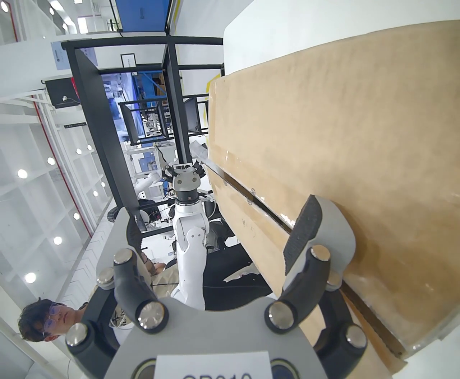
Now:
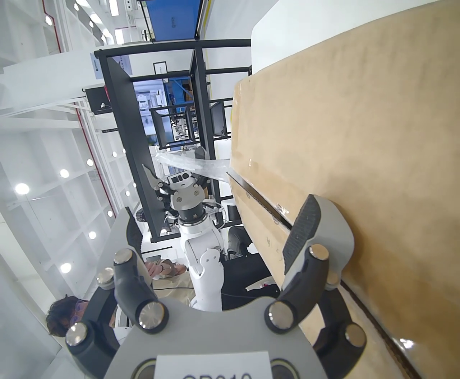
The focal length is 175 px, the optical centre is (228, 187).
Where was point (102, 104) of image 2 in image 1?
[64, 97]
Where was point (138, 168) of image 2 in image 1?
[111, 165]
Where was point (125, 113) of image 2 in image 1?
[94, 107]
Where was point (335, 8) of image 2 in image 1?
[295, 19]
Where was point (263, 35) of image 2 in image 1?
[234, 37]
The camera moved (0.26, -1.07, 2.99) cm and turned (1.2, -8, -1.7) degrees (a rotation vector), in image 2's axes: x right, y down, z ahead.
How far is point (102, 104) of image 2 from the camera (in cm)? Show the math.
In image 1: (64, 97)
Lens distortion: too large to triangulate
Depth by eye ≈ 273.6 cm
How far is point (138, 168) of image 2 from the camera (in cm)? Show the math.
In image 1: (111, 165)
Lens distortion: small
Corrected for the turn = (111, 165) rotated by (-1.2, 8, 1.7) degrees = (144, 167)
Disparity in x = 144 - 138 = 6 px, too small to triangulate
Depth by eye ≈ 71.4 cm
